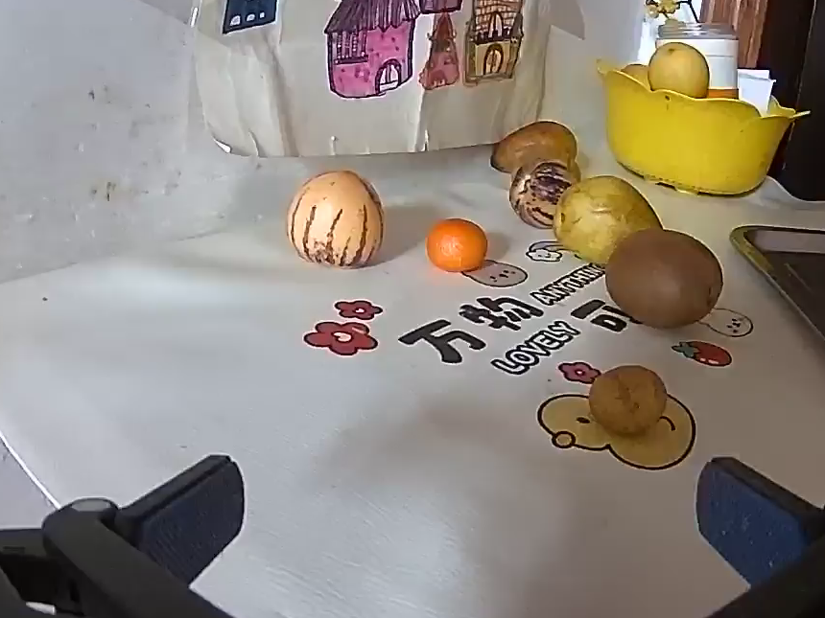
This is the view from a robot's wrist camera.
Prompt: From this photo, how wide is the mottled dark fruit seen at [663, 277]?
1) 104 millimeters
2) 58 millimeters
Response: 2)

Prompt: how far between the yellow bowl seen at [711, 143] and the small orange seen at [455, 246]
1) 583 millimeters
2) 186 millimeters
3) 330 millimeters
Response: 3)

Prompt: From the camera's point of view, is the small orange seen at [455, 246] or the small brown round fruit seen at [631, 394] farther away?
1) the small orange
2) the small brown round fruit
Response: 1)

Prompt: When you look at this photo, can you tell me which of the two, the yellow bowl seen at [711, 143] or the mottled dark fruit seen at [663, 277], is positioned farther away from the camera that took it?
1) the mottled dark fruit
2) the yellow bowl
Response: 2)

